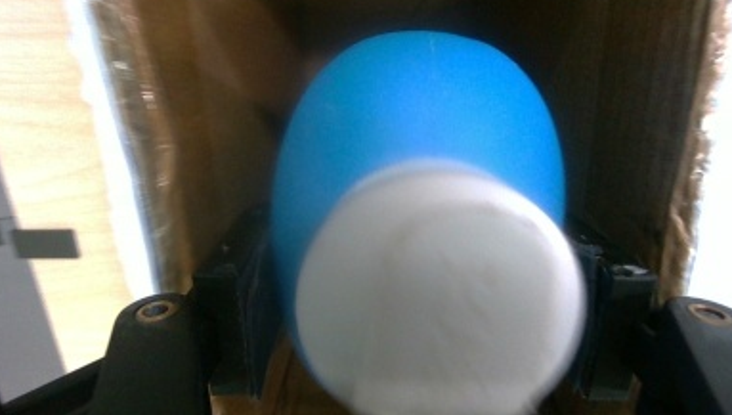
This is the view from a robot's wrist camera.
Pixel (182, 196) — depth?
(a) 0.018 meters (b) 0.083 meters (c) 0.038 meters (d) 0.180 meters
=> b
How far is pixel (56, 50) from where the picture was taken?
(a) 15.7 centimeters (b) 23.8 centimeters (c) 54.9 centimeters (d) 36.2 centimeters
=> b
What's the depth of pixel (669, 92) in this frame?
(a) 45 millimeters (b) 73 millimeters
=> b
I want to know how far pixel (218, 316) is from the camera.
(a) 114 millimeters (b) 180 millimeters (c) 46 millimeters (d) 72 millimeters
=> d
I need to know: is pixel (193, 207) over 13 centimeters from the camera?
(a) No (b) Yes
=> a
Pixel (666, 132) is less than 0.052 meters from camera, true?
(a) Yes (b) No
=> b
